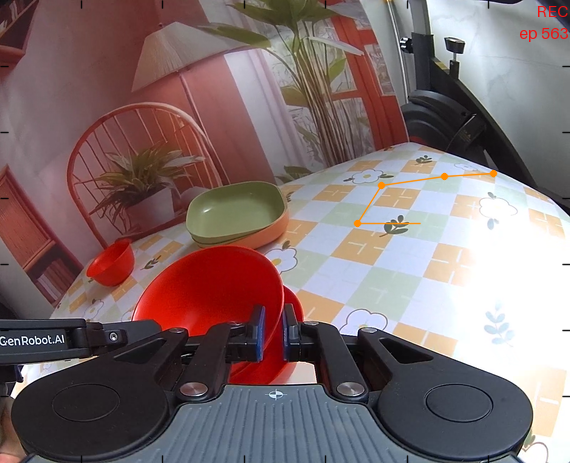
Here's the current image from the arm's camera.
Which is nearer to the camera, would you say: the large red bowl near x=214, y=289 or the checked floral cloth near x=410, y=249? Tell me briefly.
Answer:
The large red bowl.
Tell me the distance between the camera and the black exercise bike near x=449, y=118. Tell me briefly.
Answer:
I'd say 20.7 inches.
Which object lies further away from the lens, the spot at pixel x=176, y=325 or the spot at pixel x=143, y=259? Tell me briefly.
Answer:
It would be the spot at pixel x=143, y=259.
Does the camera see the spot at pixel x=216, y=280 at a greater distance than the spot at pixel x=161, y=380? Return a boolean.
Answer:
true
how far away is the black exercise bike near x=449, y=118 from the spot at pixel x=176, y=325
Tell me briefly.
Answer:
Somewhere around 29.8 inches.
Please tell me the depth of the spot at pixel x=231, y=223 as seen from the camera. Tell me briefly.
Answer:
Around 16.3 inches.
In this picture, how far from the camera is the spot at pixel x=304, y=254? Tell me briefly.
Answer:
I'd estimate 12.9 inches.
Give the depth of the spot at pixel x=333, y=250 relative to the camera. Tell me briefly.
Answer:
Approximately 12.3 inches.
